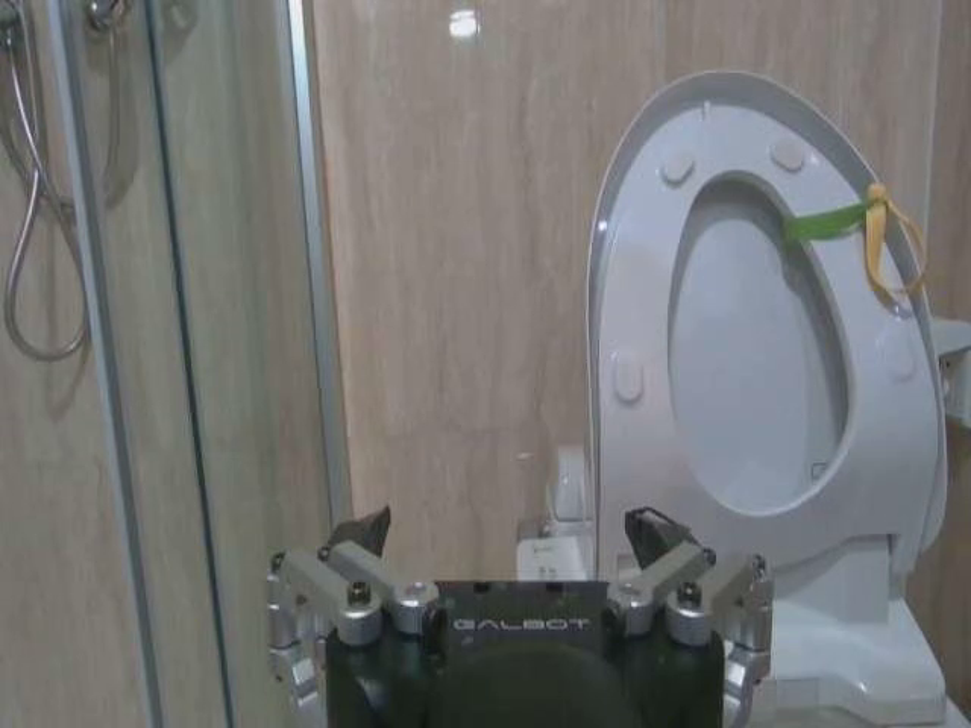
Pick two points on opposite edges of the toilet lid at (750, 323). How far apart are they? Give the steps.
Physical size ≈ 36.2 cm
Edge pixels: (589, 327), (929, 319)
Apparent size = √((929 - 589)² + (327 - 319)²) = 340 px
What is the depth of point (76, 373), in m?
0.889
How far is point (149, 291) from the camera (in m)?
0.868
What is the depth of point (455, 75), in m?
0.836
